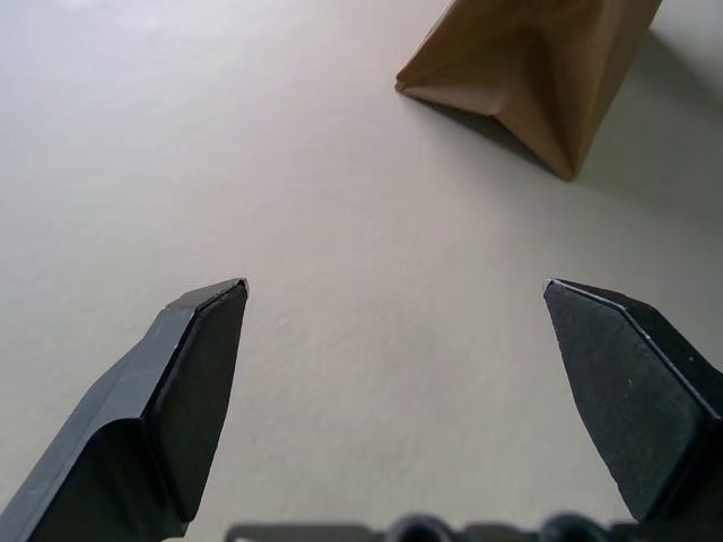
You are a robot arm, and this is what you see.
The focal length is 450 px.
Question: For this image, determine the depth of point x=472, y=392. Round it. Tell me briefly.
Answer: Roughly 15 centimetres from the viewpoint.

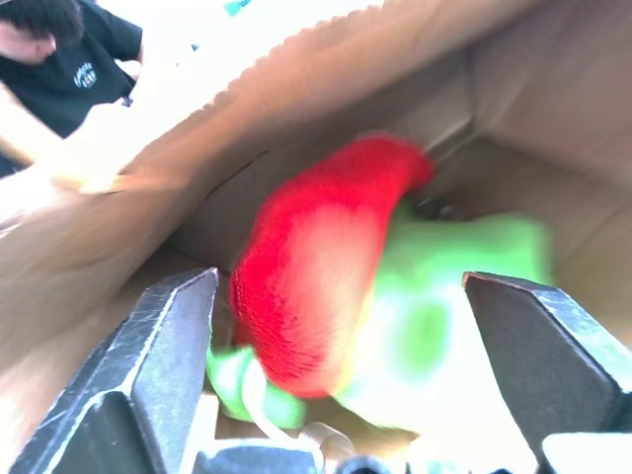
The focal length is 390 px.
Question: For this image, determine the depth of point x=539, y=323. Round it. Tell me briefly.
Answer: Roughly 8 centimetres from the viewpoint.

